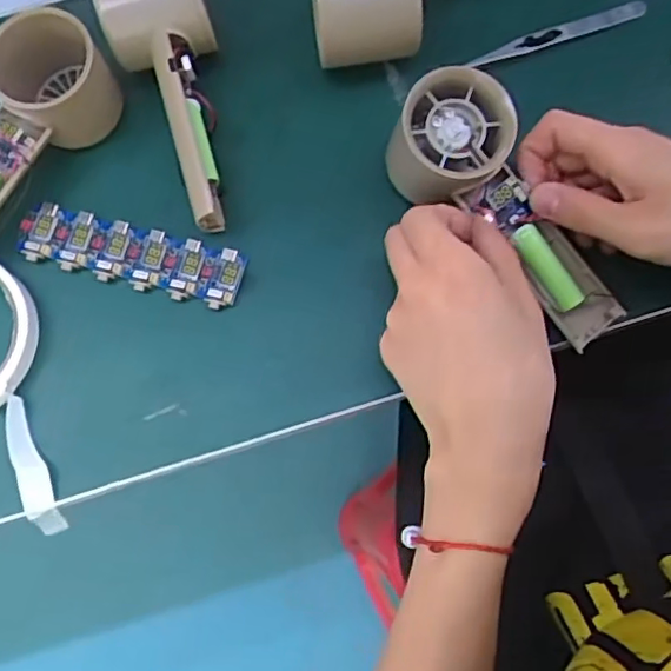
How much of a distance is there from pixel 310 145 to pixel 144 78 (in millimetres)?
103

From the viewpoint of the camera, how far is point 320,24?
378 mm

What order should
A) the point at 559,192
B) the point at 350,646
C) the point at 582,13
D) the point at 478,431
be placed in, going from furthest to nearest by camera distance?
1. the point at 350,646
2. the point at 582,13
3. the point at 559,192
4. the point at 478,431

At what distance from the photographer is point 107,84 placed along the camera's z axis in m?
0.390

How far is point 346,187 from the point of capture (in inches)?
16.09

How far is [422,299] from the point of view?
1.038 feet

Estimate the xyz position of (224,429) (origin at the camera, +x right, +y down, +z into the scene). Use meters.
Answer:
(-0.059, 0.050, 0.369)

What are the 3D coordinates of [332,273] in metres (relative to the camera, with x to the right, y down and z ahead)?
(-0.002, -0.035, 0.393)

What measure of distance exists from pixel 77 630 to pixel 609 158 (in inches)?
37.95

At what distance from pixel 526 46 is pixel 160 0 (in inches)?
8.24

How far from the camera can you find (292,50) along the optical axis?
41.5 cm

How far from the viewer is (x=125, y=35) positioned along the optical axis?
37.9 cm

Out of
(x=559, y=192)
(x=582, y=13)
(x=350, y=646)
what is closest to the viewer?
(x=559, y=192)

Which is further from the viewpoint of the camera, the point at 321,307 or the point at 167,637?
the point at 167,637

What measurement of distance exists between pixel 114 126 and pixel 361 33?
15.3 cm

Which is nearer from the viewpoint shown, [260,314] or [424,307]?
[424,307]

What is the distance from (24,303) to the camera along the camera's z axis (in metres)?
0.374

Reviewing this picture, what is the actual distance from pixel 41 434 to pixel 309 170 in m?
0.210

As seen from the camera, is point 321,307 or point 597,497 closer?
point 321,307

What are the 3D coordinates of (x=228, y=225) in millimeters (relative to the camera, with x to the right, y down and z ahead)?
(-60, -62, 392)

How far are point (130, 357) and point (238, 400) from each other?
0.212 ft

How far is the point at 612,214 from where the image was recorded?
1.122 ft

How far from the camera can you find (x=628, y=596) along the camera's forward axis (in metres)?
0.409
